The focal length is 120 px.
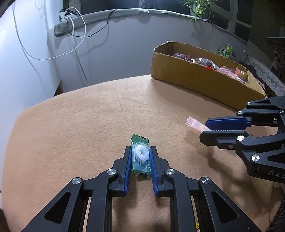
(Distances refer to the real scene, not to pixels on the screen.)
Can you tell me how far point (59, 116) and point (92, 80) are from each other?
50.8 centimetres

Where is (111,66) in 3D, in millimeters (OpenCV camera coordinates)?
(-169, -275, 585)

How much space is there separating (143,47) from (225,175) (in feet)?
2.12

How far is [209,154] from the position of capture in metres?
0.13

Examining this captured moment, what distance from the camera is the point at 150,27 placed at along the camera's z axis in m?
0.48

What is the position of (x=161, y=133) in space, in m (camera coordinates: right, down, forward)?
(0.025, 0.023, 0.150)

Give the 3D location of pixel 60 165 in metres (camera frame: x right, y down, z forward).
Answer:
(-0.106, 0.063, 0.111)

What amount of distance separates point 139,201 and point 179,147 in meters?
0.08

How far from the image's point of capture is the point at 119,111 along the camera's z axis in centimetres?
17.5

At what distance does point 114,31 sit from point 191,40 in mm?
479

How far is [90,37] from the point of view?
43.3 centimetres

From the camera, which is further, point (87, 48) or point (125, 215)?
point (87, 48)

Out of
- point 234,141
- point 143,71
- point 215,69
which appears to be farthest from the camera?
point 143,71

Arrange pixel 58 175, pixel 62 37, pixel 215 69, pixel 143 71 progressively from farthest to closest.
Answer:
pixel 143 71, pixel 62 37, pixel 215 69, pixel 58 175

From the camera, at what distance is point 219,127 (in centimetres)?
12.0

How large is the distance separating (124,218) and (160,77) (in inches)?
9.44

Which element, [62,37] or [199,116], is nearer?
[199,116]

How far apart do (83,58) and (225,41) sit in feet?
3.37

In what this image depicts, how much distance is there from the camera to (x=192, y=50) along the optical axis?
0.933ft

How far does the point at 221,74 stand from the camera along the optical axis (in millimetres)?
154

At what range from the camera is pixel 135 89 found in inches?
8.34

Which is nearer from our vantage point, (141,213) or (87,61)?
(141,213)

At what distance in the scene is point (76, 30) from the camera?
37.0 centimetres
